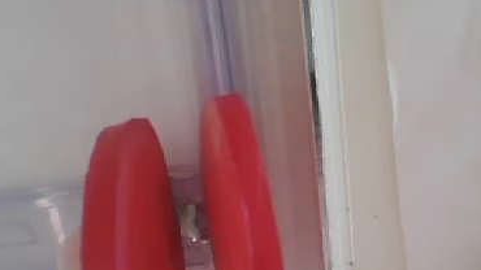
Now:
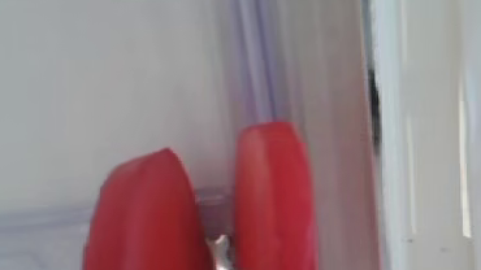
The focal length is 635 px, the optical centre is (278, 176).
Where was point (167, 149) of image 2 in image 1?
[146, 119]
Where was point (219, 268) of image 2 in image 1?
[186, 233]
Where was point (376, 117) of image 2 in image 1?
[316, 104]
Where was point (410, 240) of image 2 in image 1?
[348, 208]
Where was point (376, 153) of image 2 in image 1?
[318, 134]
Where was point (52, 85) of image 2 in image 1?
[47, 76]
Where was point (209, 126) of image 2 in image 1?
[180, 111]
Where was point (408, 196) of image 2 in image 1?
[346, 170]
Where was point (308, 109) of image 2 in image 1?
[262, 97]
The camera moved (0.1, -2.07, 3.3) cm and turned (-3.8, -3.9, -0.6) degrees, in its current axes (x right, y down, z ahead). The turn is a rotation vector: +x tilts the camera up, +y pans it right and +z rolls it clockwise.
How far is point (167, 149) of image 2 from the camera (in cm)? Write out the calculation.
Same point in image 1: (146, 119)
Lens distortion: small
With the camera's turn undone = (146, 119) rotated by (3.8, 3.9, 0.6) degrees = (190, 76)
Shift in y = 76 - 149 = -73 px
Pixels from centre = 76 - 176 = -100 px
Depth = (focal length * move down - pixels from centre * move ahead) / shift = (635 * (-2.07) - (-100) * 3.3) / (-73) = (-1314.45 - (-330)) / (-73) = -984.45 / (-73) = 13.5 cm
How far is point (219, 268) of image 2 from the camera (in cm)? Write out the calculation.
Same point in image 1: (186, 233)
Lens distortion: small
With the camera's turn undone = (186, 233) rotated by (3.8, 3.9, 0.6) degrees = (230, 190)
Shift in y = 190 - 268 = -78 px
Pixels from centre = 190 - 176 = 14 px
Depth = (focal length * move down - pixels from centre * move ahead) / shift = (635 * (-2.07) - 14 * 3.3) / (-78) = (-1314.45 - 46.2) / (-78) = -1360.65 / (-78) = 17.4 cm
